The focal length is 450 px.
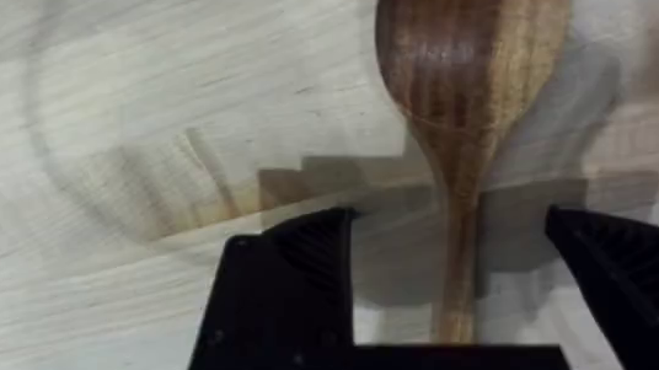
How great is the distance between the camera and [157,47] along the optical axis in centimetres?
18.6

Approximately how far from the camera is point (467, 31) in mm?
169

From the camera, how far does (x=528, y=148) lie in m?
0.195

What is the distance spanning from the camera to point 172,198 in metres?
0.210

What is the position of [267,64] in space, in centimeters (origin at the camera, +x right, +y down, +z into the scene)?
(-2.5, -5.0, 18.7)

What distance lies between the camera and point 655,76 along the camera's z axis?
7.14 inches

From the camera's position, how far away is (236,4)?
0.179 metres

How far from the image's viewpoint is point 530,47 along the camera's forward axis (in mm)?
170

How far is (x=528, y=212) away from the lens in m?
0.205

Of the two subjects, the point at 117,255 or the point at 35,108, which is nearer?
the point at 35,108

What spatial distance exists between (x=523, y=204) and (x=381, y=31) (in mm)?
102

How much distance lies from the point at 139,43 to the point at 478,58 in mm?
136

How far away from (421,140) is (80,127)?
0.148 m

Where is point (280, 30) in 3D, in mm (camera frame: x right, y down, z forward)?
(-19, -62, 182)

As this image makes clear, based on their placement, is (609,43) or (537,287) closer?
(609,43)

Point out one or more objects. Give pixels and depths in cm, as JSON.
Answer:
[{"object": "spoon", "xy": [464, 98], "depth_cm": 17.9}]

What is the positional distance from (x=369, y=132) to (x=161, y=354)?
164mm

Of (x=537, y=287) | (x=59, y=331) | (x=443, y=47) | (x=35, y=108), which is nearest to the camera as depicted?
(x=443, y=47)
